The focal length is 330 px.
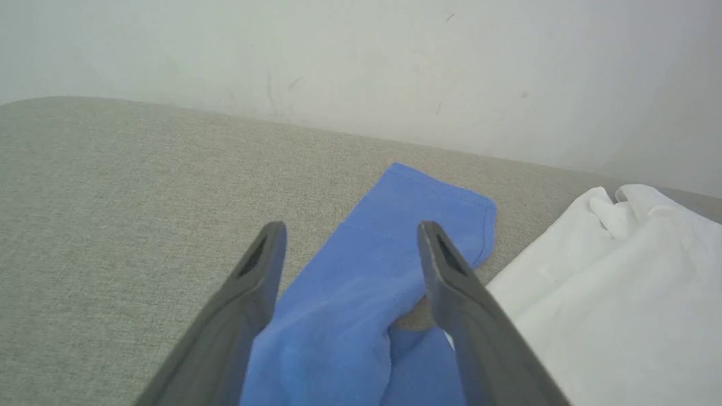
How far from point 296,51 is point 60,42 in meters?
0.344

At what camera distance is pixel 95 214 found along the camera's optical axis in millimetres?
226

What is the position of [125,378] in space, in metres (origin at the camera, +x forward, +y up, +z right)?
(0.156, -0.082, -0.109)

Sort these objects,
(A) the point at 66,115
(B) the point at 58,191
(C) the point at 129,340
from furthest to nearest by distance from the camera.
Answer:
(A) the point at 66,115 > (B) the point at 58,191 > (C) the point at 129,340

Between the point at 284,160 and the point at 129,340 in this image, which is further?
the point at 284,160

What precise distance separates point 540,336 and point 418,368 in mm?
84

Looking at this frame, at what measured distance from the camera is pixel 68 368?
155 mm

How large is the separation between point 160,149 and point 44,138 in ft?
0.344

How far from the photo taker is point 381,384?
0.544ft

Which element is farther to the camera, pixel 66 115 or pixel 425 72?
pixel 425 72

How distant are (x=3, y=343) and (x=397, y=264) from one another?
8.37 inches

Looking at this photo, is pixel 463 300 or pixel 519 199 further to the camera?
pixel 519 199

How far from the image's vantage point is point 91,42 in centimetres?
45.6

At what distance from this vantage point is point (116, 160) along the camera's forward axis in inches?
10.82

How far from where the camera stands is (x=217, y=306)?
0.072 meters

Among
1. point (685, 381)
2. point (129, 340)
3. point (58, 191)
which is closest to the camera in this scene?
point (129, 340)

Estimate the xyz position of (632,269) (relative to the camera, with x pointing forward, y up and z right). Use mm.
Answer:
(244, -50, 201)

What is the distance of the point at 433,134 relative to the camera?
0.560 m

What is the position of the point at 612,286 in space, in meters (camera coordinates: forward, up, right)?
(0.236, -0.060, 0.180)

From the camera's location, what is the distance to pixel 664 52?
46.1 cm

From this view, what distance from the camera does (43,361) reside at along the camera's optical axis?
0.156m

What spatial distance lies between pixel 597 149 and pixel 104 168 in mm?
705

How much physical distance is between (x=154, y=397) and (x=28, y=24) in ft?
2.124
